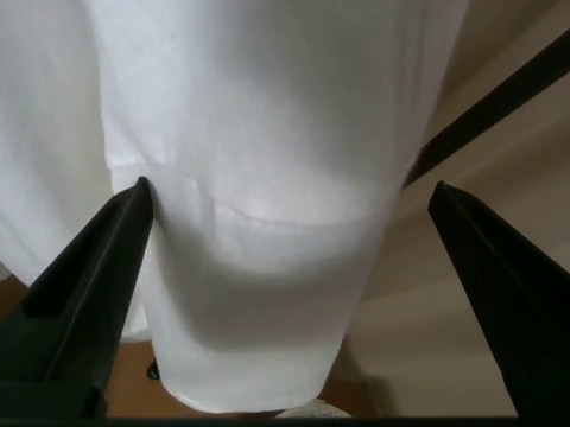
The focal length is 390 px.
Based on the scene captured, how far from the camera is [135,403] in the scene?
3.176 ft

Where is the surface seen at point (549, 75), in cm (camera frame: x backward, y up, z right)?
(-22.9, 8.1, 15.4)

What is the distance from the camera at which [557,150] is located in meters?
0.449

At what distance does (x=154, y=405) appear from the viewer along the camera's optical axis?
0.987m

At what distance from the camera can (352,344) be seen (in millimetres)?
1069

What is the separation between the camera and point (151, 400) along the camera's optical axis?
988 mm

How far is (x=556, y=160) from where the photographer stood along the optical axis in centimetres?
45.4

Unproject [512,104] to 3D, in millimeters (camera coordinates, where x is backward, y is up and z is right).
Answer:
(-250, 69, 145)

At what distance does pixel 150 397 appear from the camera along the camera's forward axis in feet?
3.239

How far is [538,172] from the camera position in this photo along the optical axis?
476 mm

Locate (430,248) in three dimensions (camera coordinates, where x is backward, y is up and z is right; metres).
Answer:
(-0.675, -0.061, 0.251)

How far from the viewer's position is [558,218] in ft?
1.585
